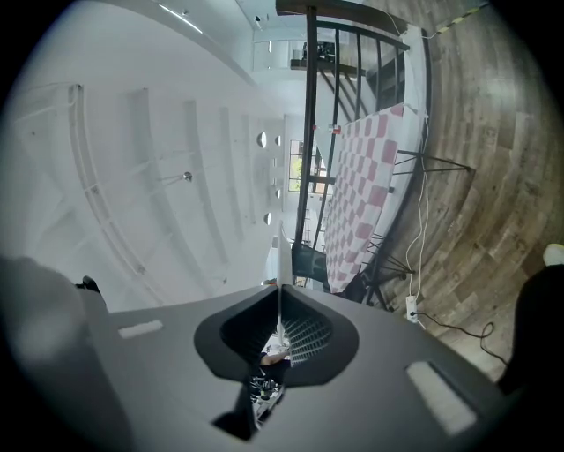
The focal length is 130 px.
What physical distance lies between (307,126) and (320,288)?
5.817 feet

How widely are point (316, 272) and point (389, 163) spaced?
4.601 ft

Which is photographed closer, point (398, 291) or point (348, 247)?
point (348, 247)

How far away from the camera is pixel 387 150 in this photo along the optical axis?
402mm

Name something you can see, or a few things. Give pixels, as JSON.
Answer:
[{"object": "plate", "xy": [278, 261]}]

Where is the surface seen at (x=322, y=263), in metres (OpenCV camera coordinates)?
(0.446, 0.462, 1.459)

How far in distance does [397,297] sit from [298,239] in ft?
4.16

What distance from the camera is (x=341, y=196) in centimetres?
92.8

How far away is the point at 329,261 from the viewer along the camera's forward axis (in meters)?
1.09

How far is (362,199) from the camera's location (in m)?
0.59

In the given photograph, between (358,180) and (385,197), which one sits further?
(358,180)

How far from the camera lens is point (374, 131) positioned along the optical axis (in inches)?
17.65

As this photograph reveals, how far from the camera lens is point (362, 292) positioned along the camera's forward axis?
3.453ft

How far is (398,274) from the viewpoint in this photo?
1004mm

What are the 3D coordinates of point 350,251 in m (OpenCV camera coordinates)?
(0.377, 0.158, 0.696)

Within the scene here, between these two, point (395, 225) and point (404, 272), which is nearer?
point (404, 272)

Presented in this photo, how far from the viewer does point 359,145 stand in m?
0.60

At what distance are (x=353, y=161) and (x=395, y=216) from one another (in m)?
0.90
